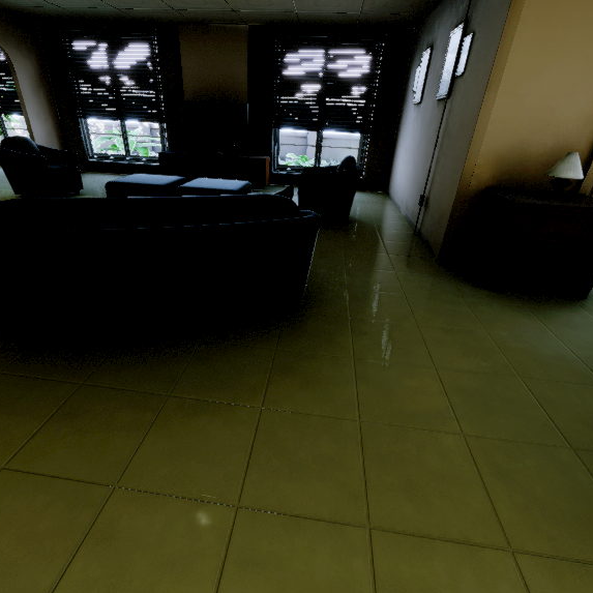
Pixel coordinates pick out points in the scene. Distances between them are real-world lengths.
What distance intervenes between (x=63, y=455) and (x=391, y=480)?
1.41 metres

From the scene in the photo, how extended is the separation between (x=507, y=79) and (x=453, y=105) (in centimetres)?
84

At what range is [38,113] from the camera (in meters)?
6.65

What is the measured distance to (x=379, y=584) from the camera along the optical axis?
1090 mm

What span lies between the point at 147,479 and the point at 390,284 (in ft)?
8.22

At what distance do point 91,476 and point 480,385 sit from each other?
2.04m

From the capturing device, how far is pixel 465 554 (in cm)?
119

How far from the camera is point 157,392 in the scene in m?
1.74

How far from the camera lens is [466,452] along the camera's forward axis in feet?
5.13

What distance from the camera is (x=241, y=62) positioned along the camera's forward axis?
6.31m

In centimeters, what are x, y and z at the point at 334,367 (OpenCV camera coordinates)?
(23, 44, 203)

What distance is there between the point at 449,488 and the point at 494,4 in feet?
12.8

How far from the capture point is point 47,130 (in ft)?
22.6

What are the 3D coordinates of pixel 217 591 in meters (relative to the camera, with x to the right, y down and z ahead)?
(-0.25, 0.93, 1.03)

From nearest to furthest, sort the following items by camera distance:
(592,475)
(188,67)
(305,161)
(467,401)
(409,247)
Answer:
1. (592,475)
2. (467,401)
3. (409,247)
4. (188,67)
5. (305,161)

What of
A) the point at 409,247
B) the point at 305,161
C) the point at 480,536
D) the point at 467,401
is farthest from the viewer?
the point at 305,161

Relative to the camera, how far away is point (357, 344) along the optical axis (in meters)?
2.26

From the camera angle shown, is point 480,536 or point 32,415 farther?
point 32,415

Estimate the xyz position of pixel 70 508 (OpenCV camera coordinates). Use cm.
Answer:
(-85, 80, 120)

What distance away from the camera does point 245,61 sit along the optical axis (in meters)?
6.29

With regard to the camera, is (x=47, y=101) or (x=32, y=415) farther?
(x=47, y=101)

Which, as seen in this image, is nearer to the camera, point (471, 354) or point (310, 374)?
point (310, 374)

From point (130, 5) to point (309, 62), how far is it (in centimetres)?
310
